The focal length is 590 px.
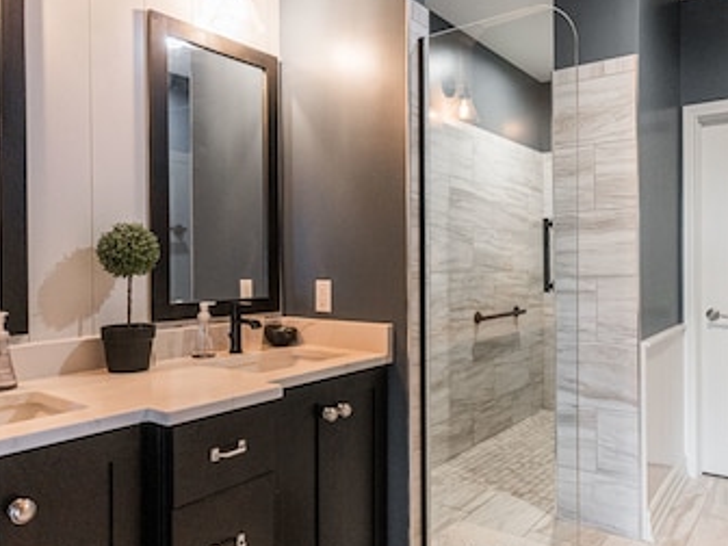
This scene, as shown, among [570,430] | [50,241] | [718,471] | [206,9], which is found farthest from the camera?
[718,471]

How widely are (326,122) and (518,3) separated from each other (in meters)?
1.76

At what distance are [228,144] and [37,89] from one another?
64 centimetres

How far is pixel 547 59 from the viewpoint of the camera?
2.55 metres

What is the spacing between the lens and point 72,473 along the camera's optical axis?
1.27 m

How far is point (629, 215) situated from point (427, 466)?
141 cm

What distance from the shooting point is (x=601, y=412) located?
260cm

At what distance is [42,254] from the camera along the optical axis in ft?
5.80

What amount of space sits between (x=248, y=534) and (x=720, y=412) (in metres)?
2.84

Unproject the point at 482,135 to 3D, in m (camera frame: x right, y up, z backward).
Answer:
(0.54, 0.61, -2.58)

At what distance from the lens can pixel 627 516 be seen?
253 centimetres

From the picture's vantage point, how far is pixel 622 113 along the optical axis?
8.33ft

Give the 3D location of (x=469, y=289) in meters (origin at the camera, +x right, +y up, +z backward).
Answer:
(0.43, -0.07, -2.35)

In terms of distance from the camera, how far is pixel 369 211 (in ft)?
6.95

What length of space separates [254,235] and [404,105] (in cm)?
77

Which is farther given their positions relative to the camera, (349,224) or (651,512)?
(651,512)

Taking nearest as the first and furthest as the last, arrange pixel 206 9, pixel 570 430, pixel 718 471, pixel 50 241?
pixel 50 241 < pixel 206 9 < pixel 570 430 < pixel 718 471

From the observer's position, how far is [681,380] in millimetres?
3149

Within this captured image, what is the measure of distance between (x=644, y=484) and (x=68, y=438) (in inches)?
91.1

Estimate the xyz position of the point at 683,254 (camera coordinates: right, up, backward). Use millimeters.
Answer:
(1819, 105, -3193)

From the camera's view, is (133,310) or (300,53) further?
(300,53)

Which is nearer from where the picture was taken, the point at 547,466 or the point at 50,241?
the point at 50,241

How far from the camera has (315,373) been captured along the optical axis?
5.94 feet
